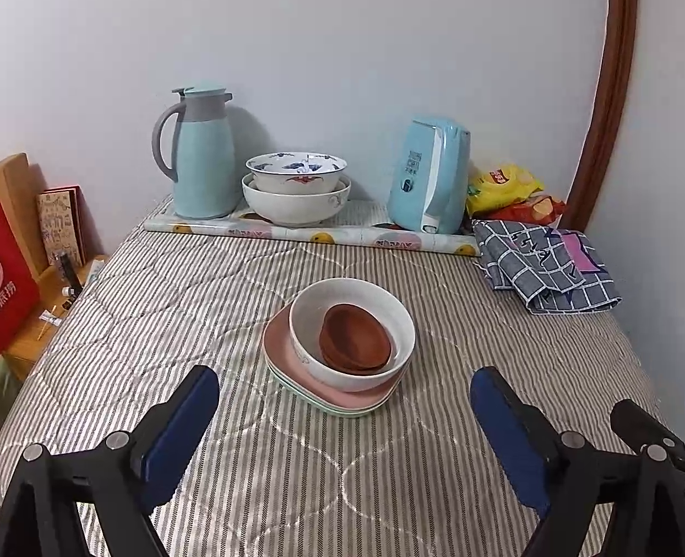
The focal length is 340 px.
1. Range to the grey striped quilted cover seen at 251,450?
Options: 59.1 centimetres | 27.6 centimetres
27.6 centimetres
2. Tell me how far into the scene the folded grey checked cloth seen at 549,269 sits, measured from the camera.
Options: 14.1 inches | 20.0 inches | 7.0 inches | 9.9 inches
20.0 inches
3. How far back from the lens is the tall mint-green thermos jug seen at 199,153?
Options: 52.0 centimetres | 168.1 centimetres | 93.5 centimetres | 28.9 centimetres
52.0 centimetres
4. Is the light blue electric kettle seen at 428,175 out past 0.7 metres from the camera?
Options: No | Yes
No
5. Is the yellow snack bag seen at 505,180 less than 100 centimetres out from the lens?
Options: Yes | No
Yes
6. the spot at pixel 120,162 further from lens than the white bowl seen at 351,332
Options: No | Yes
Yes
